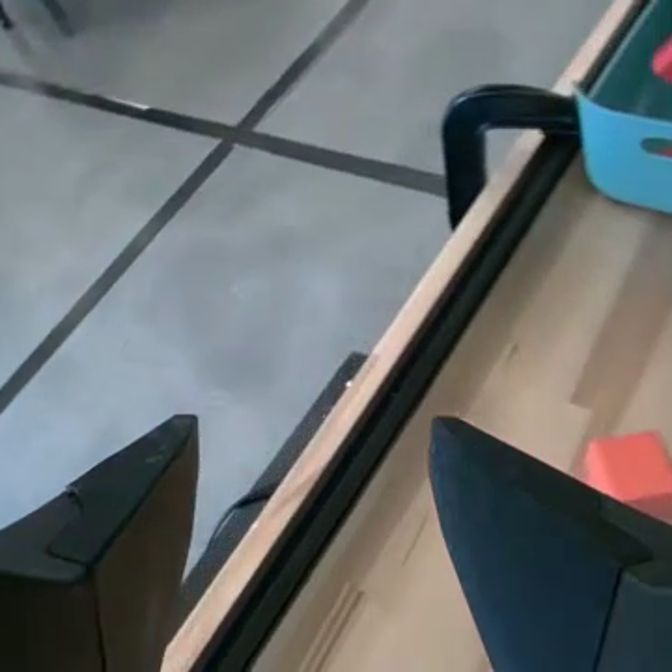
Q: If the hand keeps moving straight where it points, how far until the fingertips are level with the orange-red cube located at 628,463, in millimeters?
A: Approx. 147mm.
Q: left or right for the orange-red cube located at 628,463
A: Right.
